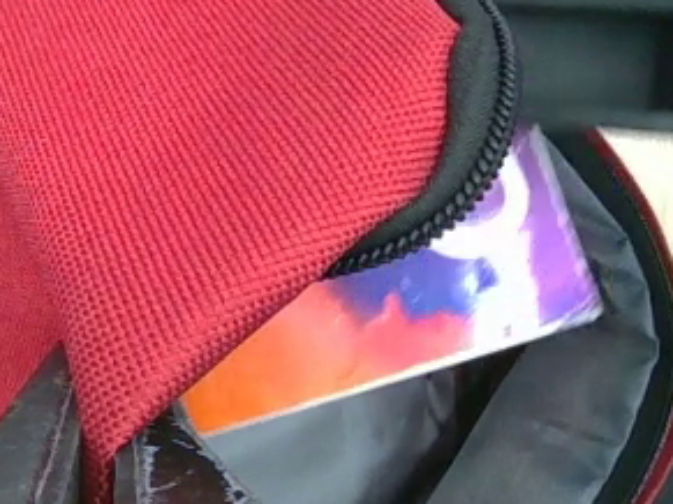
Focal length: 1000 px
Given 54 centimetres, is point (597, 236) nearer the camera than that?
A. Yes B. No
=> A
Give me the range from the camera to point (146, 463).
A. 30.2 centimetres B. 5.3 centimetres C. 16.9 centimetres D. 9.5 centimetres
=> D
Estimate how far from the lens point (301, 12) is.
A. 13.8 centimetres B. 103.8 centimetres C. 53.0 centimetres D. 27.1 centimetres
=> A
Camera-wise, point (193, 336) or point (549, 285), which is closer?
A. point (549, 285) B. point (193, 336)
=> B
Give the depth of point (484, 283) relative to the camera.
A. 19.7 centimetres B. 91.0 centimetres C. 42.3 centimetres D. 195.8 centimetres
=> A
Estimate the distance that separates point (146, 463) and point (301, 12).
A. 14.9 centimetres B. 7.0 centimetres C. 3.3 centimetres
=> B
